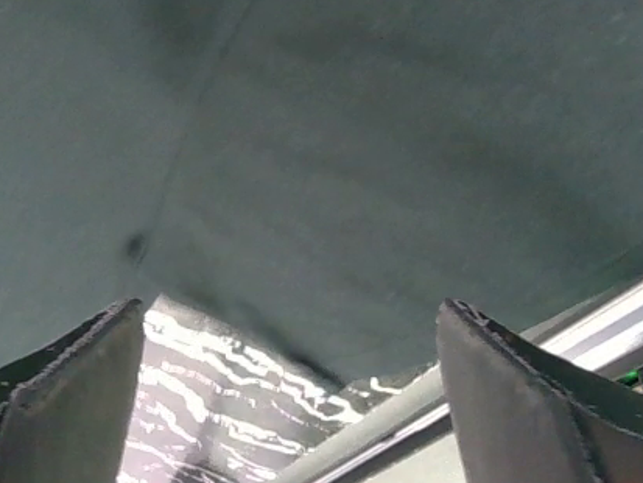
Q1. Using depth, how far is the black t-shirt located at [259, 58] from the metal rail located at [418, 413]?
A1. That's roughly 21.7cm.

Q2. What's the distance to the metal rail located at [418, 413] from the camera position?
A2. I'd estimate 33.6cm.

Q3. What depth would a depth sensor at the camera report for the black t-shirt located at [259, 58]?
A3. It's about 20.3cm away.

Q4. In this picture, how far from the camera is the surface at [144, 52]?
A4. Looks like 20.7cm.

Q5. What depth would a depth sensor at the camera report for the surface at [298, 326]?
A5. That's 29.8cm.

